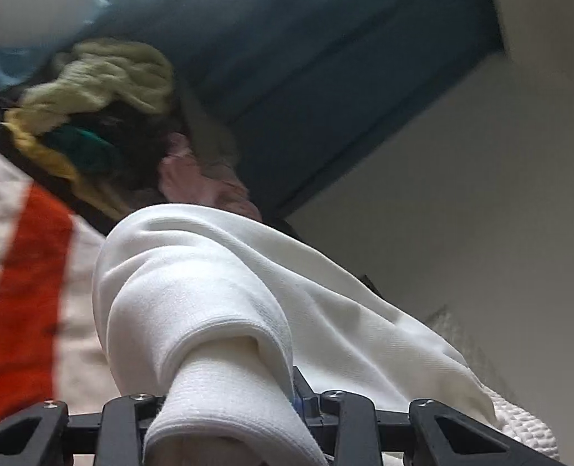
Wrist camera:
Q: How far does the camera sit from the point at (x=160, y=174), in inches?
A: About 50.1 in
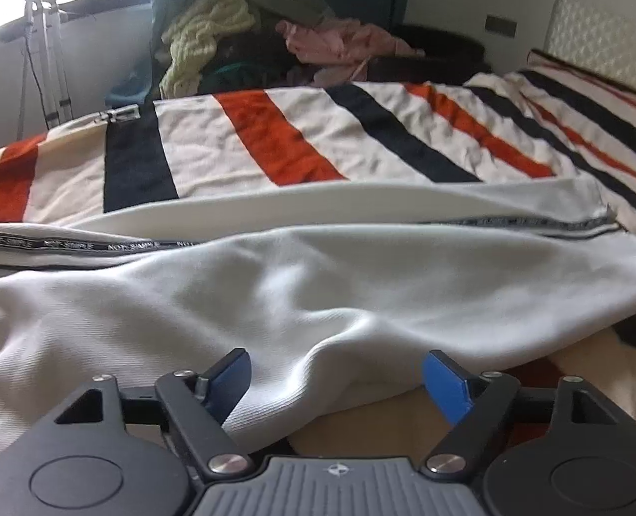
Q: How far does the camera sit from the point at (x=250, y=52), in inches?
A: About 47.6 in
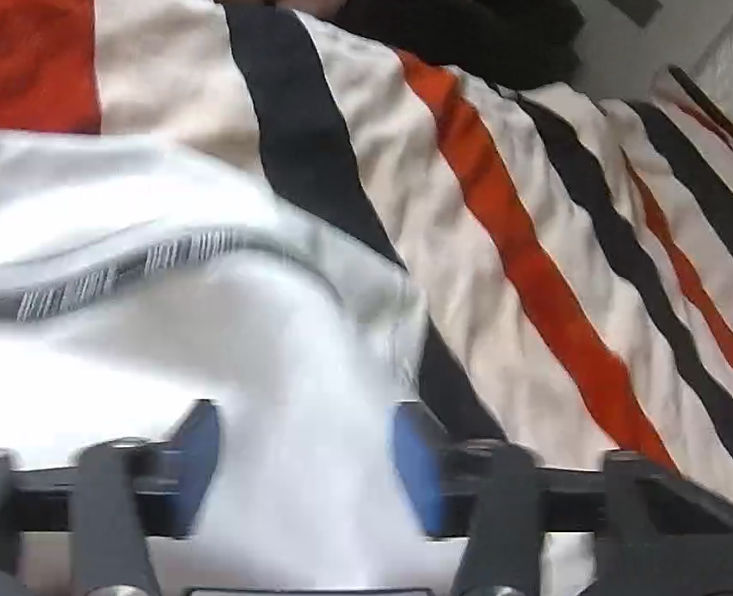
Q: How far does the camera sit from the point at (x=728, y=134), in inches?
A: About 43.1 in
